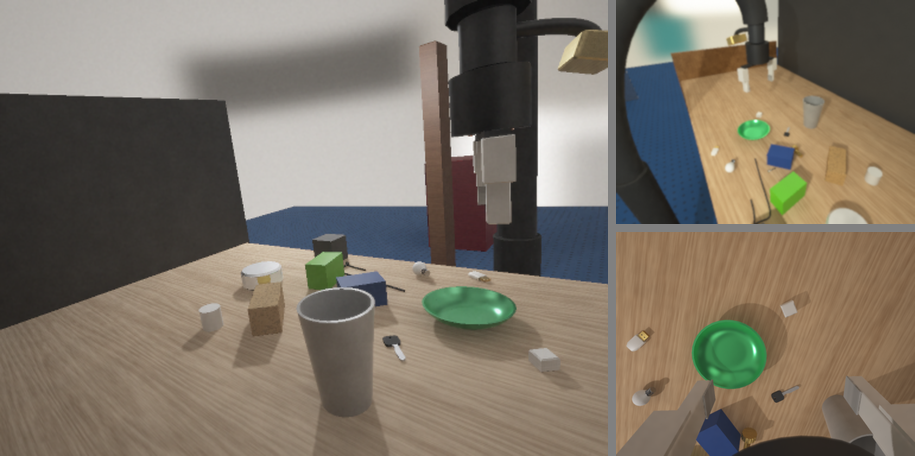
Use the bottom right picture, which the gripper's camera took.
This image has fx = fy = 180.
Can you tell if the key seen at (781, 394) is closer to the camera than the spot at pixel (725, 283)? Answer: no
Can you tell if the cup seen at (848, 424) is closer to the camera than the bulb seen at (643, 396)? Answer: yes
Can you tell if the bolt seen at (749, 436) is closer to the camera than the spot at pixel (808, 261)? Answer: no
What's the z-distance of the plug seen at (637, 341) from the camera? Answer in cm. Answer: 29.0cm
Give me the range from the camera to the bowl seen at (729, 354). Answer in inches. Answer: 12.1in
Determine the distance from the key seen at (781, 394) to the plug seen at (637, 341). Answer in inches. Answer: 10.0in
